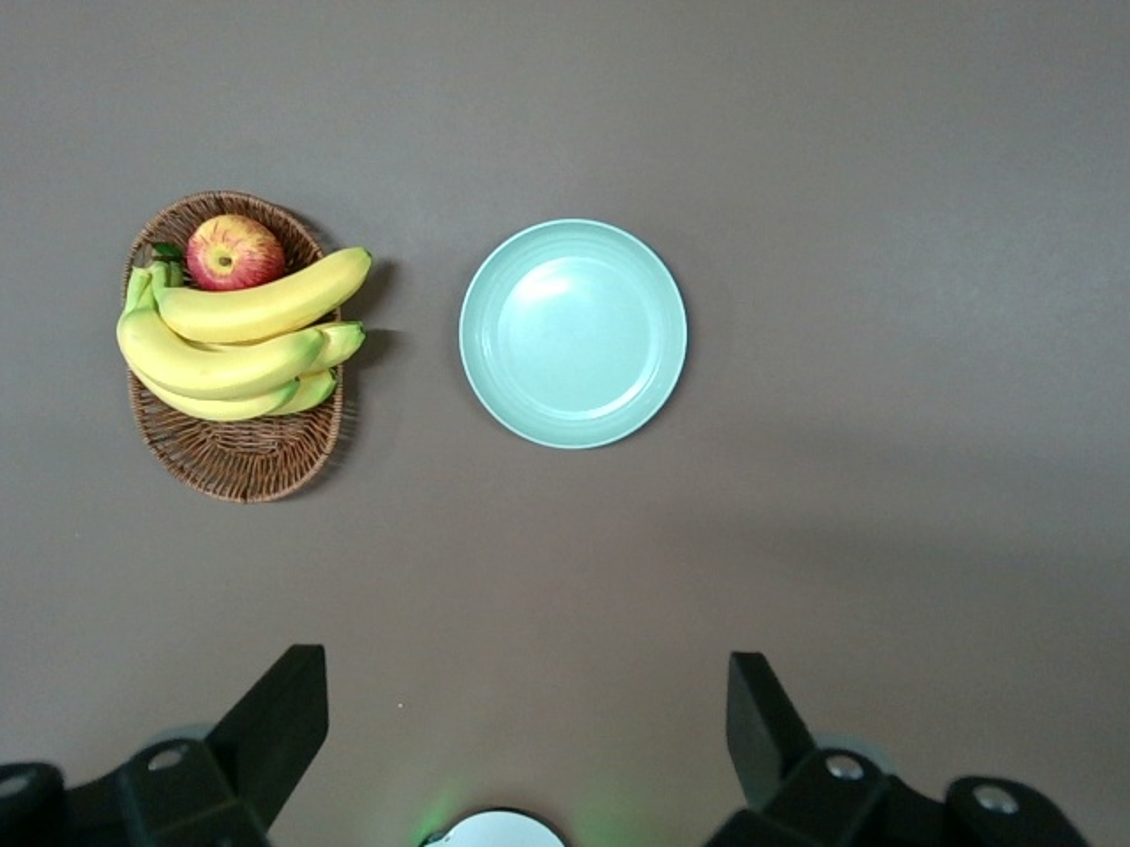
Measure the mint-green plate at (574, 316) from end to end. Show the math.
Real size ~ 19.8 cm
Endpoints: (572, 219), (572, 447)
Apparent size = 447 - 219 = 228 px
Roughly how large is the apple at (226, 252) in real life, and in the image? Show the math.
Real size ~ 7.5 cm
Endpoints: (186, 259), (280, 243)
Apparent size = sqrt((280 - 186)**2 + (259 - 243)**2) = 95 px
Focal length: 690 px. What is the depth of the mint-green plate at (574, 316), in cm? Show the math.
Distance from the camera = focal length * real size / apparent size = 690 * 19.8 / 228 = 59.9 cm
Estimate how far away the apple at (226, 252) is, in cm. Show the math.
Distance from the camera = focal length * real size / apparent size = 690 * 7.5 / 95 = 54.5 cm
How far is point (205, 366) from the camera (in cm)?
53.8
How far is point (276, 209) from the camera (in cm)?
58.7
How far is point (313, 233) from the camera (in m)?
0.623
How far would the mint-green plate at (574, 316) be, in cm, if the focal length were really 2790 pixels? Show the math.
Distance from the camera = focal length * real size / apparent size = 2790 * 19.8 / 228 = 242.3 cm
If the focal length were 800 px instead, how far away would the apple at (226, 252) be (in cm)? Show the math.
Distance from the camera = focal length * real size / apparent size = 800 * 7.5 / 95 = 63.2 cm
